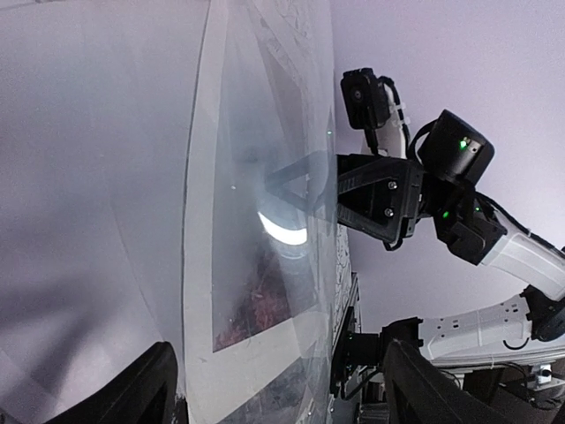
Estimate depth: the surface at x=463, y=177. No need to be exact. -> about 0.27 metres
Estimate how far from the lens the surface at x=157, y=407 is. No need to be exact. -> about 0.08 metres
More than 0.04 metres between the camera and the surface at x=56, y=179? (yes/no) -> yes
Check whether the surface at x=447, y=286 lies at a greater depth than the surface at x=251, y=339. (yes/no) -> yes
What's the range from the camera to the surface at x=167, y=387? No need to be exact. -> about 0.08 metres
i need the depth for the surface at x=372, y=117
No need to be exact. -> about 0.24 metres
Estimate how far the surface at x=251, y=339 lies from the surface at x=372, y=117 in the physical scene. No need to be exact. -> about 0.20 metres
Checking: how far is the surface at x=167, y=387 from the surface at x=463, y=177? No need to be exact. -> about 0.31 metres
